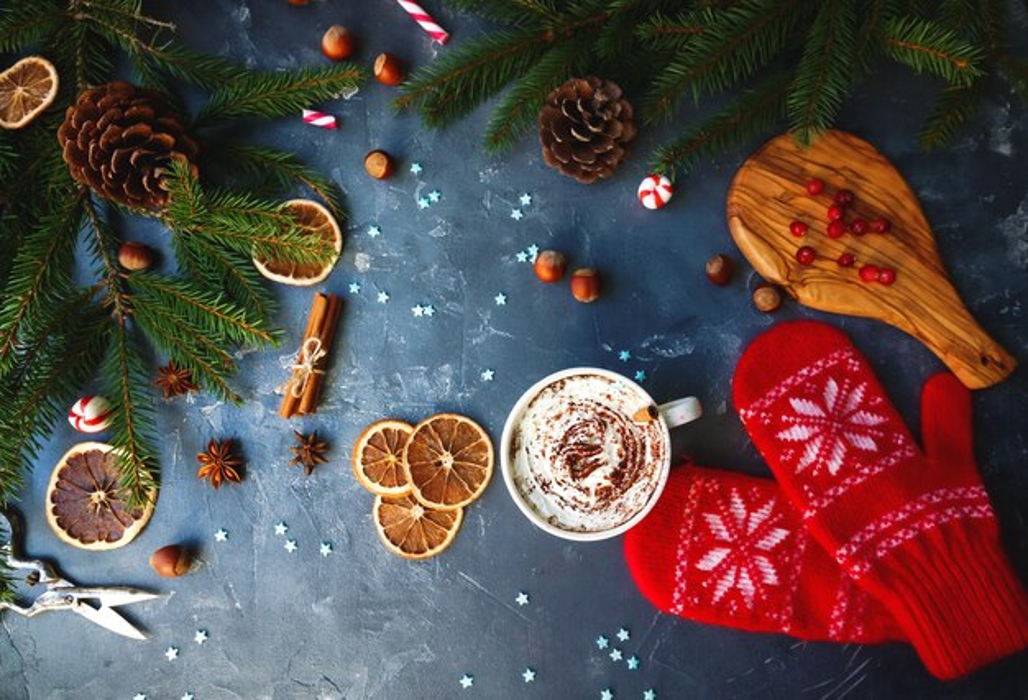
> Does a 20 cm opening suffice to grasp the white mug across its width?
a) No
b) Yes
b
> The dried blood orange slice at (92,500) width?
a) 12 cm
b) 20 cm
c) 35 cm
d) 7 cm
d
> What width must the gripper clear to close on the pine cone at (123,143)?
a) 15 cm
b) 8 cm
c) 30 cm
b
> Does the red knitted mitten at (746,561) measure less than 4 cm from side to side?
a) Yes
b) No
b
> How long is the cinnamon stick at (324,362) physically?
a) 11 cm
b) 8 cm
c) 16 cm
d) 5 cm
b
